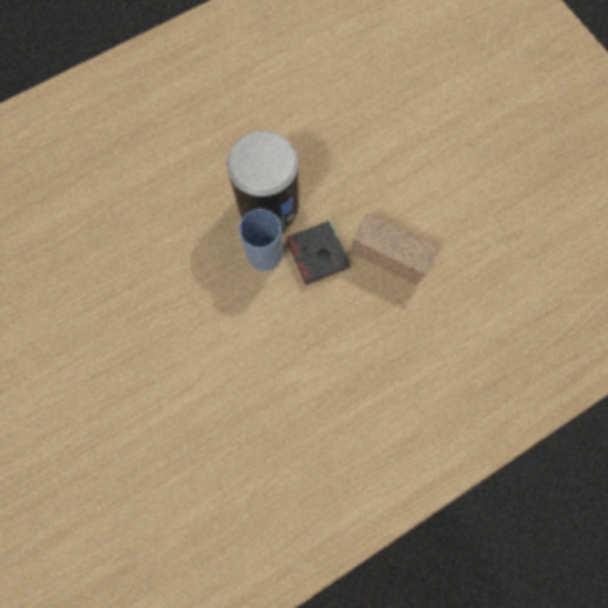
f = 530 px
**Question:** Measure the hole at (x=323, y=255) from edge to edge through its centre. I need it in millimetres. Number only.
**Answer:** 17

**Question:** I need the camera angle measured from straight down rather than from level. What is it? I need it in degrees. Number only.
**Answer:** 14

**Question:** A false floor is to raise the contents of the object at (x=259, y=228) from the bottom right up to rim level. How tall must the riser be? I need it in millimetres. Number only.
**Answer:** 73

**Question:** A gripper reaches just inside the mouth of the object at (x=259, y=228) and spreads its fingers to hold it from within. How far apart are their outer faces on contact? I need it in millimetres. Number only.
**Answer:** 42

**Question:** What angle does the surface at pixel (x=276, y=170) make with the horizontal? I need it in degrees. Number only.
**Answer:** 0

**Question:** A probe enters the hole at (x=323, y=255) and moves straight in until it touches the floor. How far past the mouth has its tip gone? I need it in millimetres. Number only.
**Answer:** 8

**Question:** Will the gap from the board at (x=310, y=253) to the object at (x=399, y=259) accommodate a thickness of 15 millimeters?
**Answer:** no

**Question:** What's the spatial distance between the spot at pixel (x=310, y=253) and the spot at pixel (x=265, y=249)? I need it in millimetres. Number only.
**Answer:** 77

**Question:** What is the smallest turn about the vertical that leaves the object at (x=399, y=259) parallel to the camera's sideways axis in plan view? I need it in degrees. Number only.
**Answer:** 28

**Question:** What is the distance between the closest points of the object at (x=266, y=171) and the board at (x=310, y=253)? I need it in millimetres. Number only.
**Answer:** 13

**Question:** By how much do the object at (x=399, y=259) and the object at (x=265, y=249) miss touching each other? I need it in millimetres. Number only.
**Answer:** 79

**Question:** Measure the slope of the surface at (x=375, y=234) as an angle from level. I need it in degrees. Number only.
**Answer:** 0

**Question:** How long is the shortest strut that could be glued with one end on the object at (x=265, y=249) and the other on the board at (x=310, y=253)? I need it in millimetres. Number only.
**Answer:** 7

